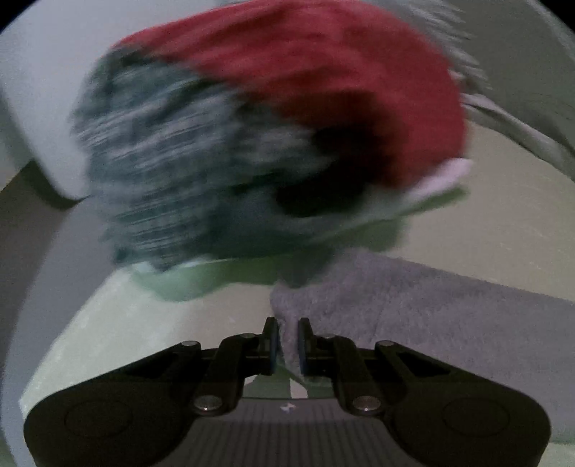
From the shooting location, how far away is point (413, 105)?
18.1 centimetres

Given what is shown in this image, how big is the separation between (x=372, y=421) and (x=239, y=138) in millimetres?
149

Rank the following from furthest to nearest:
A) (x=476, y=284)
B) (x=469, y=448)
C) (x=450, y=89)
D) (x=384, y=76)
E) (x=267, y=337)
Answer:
(x=450, y=89), (x=476, y=284), (x=384, y=76), (x=267, y=337), (x=469, y=448)

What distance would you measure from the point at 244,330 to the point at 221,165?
10.6cm

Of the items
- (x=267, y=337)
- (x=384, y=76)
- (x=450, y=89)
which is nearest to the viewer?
(x=267, y=337)

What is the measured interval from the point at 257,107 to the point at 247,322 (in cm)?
13.8

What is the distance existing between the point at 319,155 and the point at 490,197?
205mm

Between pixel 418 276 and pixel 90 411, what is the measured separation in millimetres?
199

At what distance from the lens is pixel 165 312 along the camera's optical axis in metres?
0.186

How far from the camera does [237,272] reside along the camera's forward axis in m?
0.199

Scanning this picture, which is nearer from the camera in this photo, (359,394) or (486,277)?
(359,394)

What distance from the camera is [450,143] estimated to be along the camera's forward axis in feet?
0.657

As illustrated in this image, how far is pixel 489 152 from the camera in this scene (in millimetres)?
259

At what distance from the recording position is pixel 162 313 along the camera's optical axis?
0.609 feet

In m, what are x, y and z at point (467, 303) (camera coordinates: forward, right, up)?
(0.159, 0.132, -0.035)

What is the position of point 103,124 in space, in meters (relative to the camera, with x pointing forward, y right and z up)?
(0.111, -0.105, 0.076)

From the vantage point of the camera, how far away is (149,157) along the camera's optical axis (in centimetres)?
12.2

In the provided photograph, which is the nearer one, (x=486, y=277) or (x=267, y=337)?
(x=267, y=337)

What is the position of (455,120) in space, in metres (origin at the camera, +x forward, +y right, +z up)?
(0.200, 0.168, 0.136)

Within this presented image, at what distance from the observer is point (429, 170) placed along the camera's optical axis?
203 millimetres

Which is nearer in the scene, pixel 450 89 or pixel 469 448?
pixel 469 448

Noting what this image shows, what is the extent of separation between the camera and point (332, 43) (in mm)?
110

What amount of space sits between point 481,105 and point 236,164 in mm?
416
